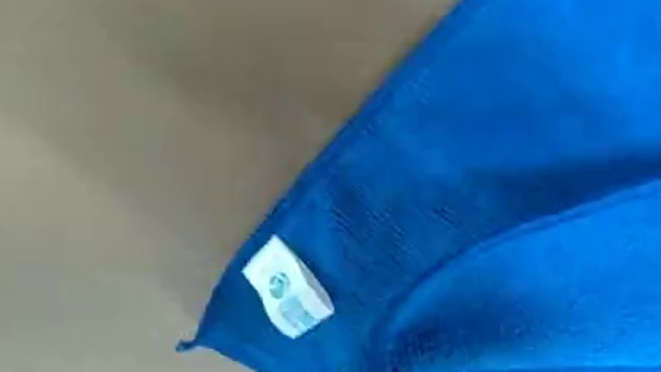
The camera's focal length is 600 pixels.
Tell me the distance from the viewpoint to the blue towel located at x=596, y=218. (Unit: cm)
19.6 centimeters
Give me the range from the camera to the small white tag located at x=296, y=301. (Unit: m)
0.221 meters
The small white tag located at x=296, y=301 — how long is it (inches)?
1.3 inches
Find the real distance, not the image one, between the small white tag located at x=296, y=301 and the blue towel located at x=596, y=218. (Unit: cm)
10.9 centimeters
